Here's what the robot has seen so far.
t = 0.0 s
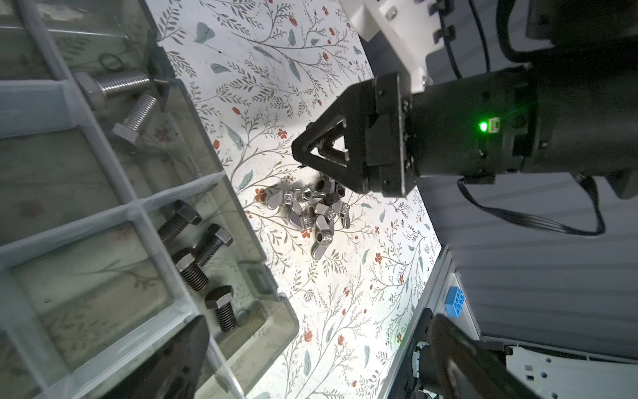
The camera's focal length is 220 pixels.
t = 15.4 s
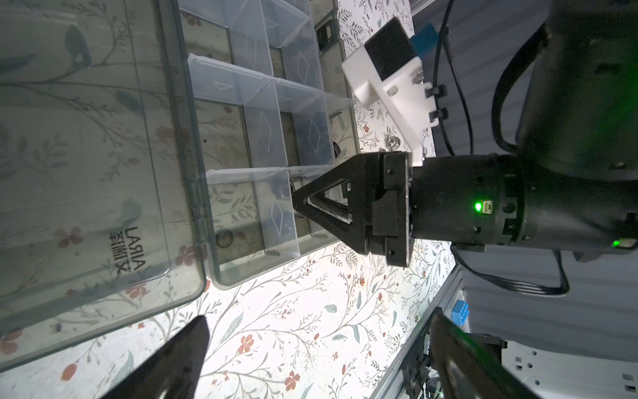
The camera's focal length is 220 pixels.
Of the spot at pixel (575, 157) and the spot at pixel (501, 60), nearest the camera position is the spot at pixel (575, 157).
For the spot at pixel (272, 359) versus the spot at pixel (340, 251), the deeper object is the spot at pixel (340, 251).
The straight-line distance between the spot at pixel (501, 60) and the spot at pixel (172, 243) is 0.75 meters.
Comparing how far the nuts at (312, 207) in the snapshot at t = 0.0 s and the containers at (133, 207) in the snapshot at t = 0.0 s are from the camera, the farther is the nuts.
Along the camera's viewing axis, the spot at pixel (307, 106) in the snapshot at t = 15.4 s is 0.25 meters out.
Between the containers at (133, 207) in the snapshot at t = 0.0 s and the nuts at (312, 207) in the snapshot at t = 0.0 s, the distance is 0.20 meters.
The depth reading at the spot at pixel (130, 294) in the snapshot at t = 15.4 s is 0.16 meters.
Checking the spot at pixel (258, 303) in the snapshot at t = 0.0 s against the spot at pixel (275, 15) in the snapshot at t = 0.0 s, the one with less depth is the spot at pixel (258, 303) in the snapshot at t = 0.0 s.
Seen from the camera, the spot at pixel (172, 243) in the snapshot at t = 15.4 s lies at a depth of 0.18 meters.
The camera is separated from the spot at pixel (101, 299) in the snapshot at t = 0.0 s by 0.16 meters.
